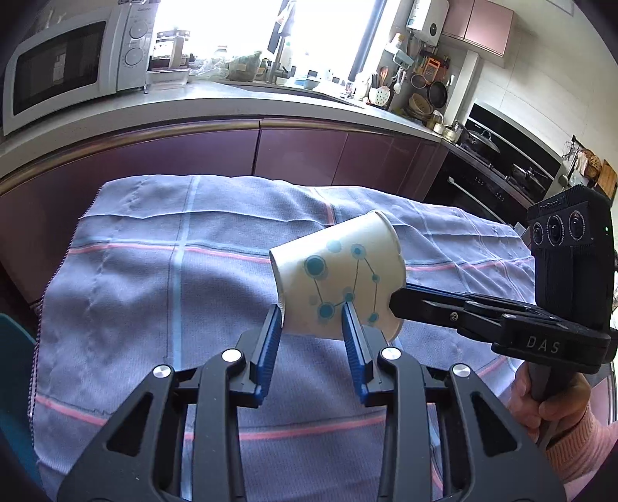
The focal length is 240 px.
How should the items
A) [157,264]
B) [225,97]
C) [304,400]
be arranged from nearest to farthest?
1. [304,400]
2. [157,264]
3. [225,97]

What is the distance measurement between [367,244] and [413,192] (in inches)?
64.86

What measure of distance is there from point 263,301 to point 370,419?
0.386 ft

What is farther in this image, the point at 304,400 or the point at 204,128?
the point at 204,128

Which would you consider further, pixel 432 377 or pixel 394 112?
pixel 394 112

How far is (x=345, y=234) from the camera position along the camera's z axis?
143 mm

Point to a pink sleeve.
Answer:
[572,444]

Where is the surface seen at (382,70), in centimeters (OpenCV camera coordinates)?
(49.3, -125.8, 126.7)

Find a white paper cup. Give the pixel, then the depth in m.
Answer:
[340, 270], 0.129 m

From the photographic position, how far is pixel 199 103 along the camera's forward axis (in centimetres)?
36.1

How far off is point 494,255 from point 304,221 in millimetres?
391

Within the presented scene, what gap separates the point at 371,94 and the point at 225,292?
169.2cm

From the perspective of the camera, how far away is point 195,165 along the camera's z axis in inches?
17.59

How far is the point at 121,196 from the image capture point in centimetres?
20.6

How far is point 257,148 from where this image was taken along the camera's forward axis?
0.536m

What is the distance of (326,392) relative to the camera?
0.454 ft

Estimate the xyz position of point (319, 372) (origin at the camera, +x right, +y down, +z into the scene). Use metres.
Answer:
(0.005, 0.084, 0.149)

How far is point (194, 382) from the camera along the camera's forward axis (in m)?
0.064

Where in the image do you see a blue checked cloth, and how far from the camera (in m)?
(155, 270), 0.156 m

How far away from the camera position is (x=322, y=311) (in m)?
0.121
